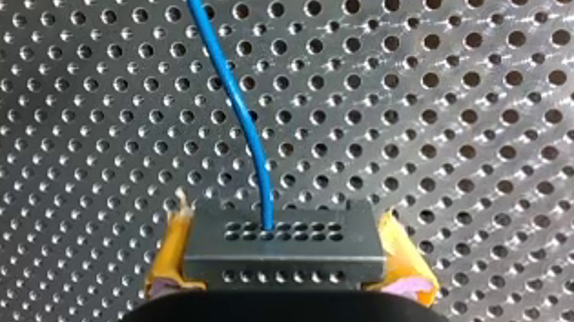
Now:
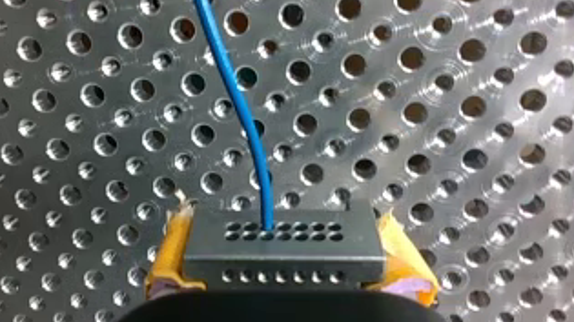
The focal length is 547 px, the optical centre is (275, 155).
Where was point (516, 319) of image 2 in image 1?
out of view
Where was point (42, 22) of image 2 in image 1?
[205, 164]
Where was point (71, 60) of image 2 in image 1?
[219, 187]
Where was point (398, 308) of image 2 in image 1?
on the gripper
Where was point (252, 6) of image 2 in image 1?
[332, 173]
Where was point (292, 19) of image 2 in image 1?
[355, 181]
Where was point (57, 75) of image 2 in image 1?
[208, 193]
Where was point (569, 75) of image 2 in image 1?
[523, 240]
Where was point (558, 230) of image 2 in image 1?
out of view
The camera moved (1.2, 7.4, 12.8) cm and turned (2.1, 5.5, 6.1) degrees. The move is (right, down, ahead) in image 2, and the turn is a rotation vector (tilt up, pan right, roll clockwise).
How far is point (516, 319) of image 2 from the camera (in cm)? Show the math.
Match in image 1: out of view, so can't triangulate
Depth by eye: about 22.4 cm
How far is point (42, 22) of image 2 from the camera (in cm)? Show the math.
Match in image 1: (205, 164)
Lens distortion: small
Corrected for the turn = (205, 164) rotated by (-2.1, -5.5, -6.1) degrees = (153, 195)
Disparity in y = 195 - 22 = 173 px
Pixels from centre = 195 - 155 = 40 px
Depth = (focal length * move down - pixels from centre * move ahead) / disparity = (547 * 7.4 - 40 * 12.8) / 173 = (4047.8 - 512) / 173 = 3535.8 / 173 = 20.4 cm
